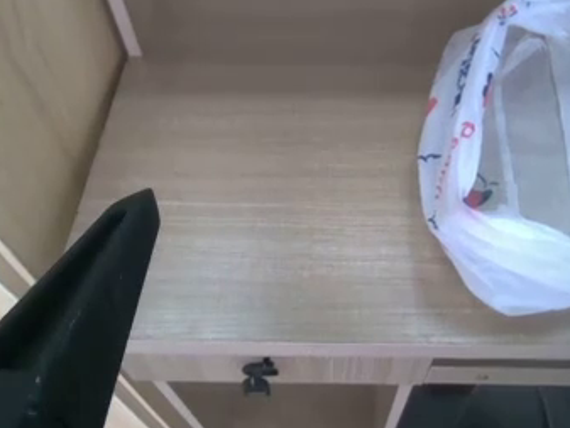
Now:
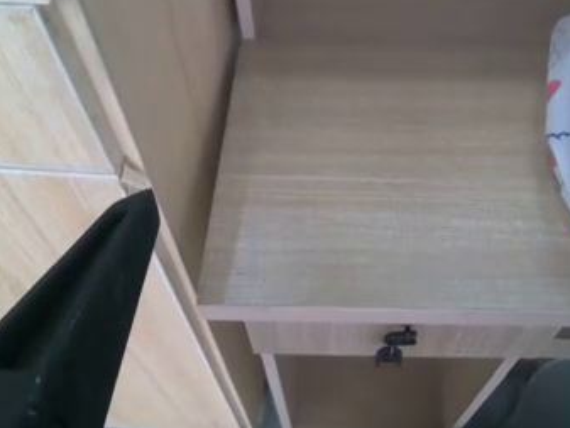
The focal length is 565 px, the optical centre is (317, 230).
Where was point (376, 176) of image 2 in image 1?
[243, 200]
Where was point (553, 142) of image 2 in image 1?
[421, 165]
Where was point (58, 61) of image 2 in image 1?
out of view
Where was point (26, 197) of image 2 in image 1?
out of view
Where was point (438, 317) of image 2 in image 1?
[289, 349]
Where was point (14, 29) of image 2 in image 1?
out of view
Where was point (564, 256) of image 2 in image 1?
[425, 283]
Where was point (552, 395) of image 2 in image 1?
[495, 407]
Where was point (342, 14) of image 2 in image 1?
[236, 29]
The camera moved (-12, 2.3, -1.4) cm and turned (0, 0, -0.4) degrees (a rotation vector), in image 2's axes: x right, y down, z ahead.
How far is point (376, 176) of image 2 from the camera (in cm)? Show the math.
In image 1: (243, 200)
Lens distortion: small
With the camera's turn undone = (243, 200) rotated by (0, 0, 0.4) degrees = (243, 199)
Parallax in x = 243 - 376 = -133 px
Pixels from centre = 243 - 317 = -74 px
Depth = (focal length * move right - pixels from centre * move ahead) / parallax = (565 * (-12) - (-74) * (-1.4)) / (-133) = (-6780 - 103.6) / (-133) = -6883.6 / (-133) = 51.8 cm
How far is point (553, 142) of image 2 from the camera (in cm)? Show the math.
In image 1: (421, 165)
Lens distortion: small
With the camera's turn undone = (421, 165) rotated by (0, 0, 0.4) degrees = (421, 166)
Parallax in x = 421 - 553 = -132 px
Pixels from centre = 421 - 317 = 104 px
Depth = (focal length * move right - pixels from centre * move ahead) / parallax = (565 * (-12) - 104 * (-1.4)) / (-132) = (-6780 - (-145.6)) / (-132) = -6634.4 / (-132) = 50.3 cm
